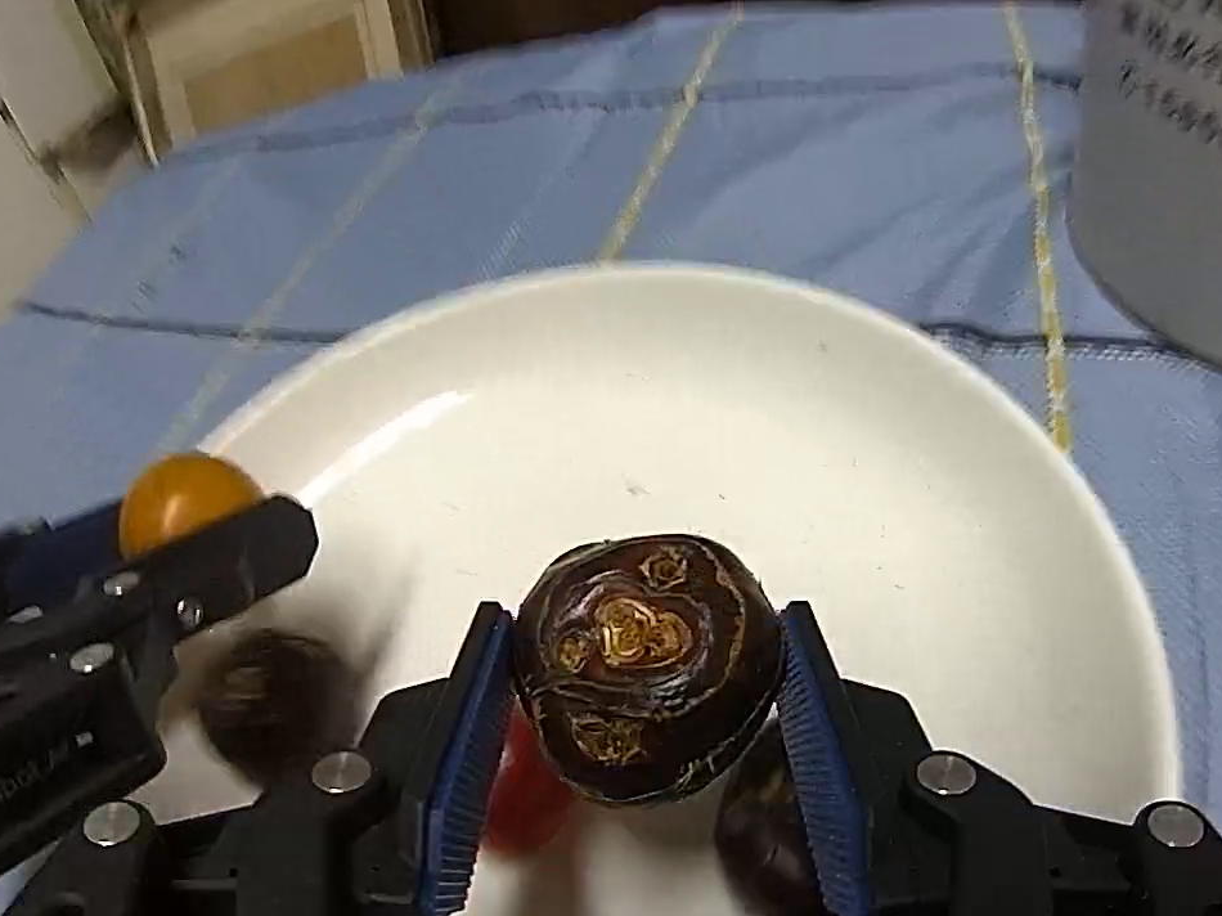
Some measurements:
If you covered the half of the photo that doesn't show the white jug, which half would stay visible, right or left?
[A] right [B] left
A
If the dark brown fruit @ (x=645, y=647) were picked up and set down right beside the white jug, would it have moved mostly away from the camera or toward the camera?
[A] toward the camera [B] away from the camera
B
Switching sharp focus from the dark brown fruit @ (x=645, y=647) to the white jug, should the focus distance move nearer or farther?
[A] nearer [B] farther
B
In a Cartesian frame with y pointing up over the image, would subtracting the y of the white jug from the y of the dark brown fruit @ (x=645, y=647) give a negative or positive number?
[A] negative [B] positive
A
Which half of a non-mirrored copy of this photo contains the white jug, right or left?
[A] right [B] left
A
